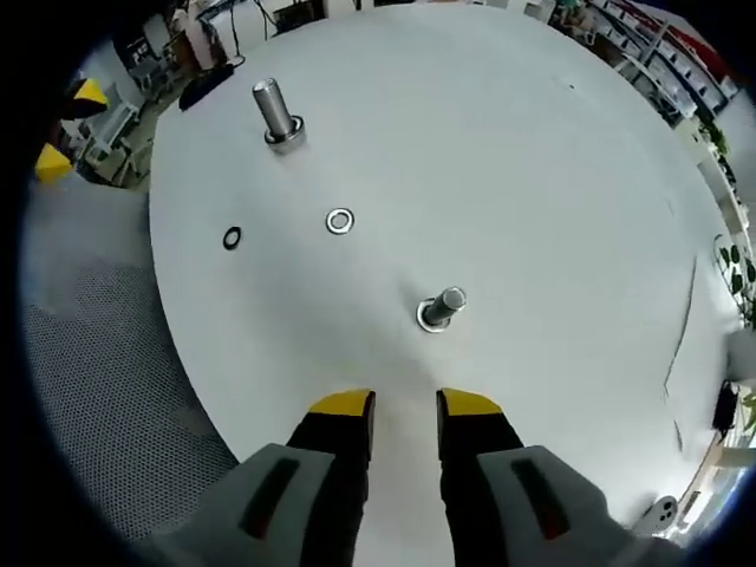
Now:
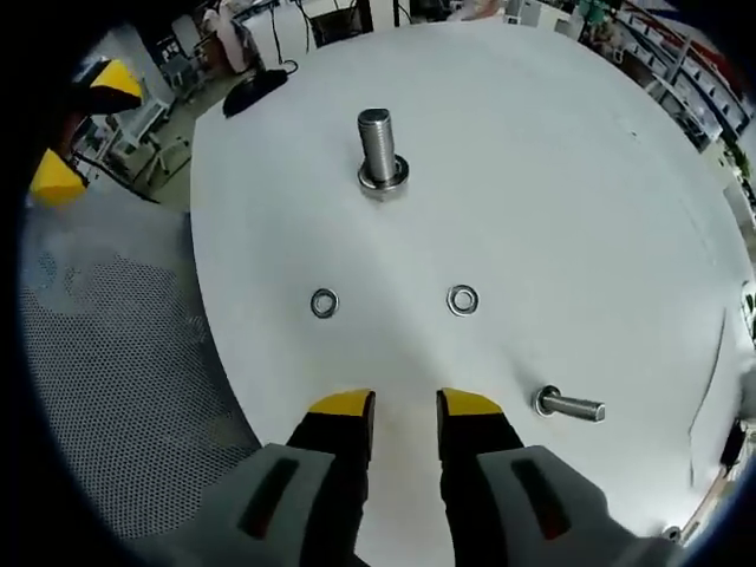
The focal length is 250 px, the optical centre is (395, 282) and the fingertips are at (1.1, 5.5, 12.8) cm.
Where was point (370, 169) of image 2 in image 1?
[271, 127]
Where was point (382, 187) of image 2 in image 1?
[281, 140]
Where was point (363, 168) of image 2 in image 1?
[269, 129]
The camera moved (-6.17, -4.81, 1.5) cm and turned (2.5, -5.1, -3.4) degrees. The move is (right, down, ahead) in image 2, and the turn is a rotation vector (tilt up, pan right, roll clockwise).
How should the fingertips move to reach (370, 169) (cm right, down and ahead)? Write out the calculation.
Same point in image 1: (271, 127)
Lens distortion: too large to triangulate
Estimated depth: about 15.4 cm
Right of the camera: about -1.7 cm
Down from the camera: about -7.5 cm
Offset = (right, down, depth) - fingertips = (-1.7, -7.5, 15.4) - (1.1, 5.5, 12.8) = (-2.8, -13.0, 2.6) cm
Would the fingertips close on that exact spot? no
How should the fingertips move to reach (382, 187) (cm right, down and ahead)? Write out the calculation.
Same point in image 1: (281, 140)
Lens distortion: too large to triangulate
Estimated depth: about 16.1 cm
Right of the camera: about -0.9 cm
Down from the camera: about -6.5 cm
Offset = (right, down, depth) - fingertips = (-0.9, -6.5, 16.1) - (1.1, 5.5, 12.8) = (-2.0, -12.0, 3.3) cm
Would the fingertips close on that exact spot? no
